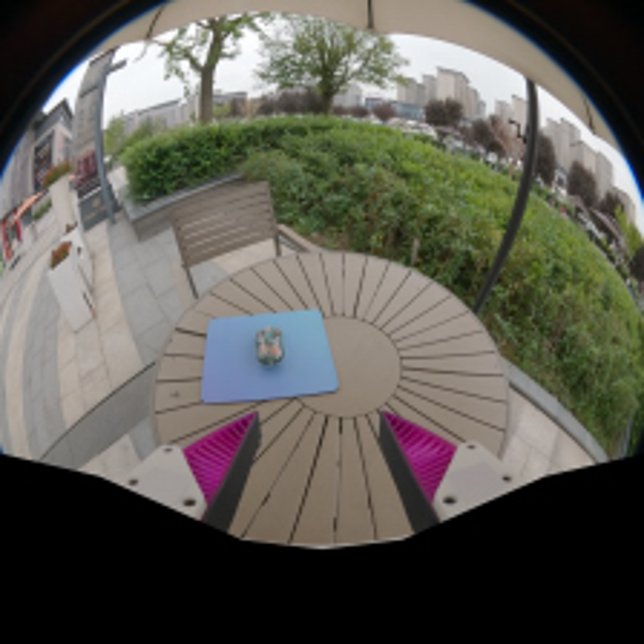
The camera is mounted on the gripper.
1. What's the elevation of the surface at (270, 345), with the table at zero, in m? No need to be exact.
0.04 m
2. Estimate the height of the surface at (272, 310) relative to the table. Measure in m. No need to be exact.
0.00 m
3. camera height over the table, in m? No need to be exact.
0.42 m
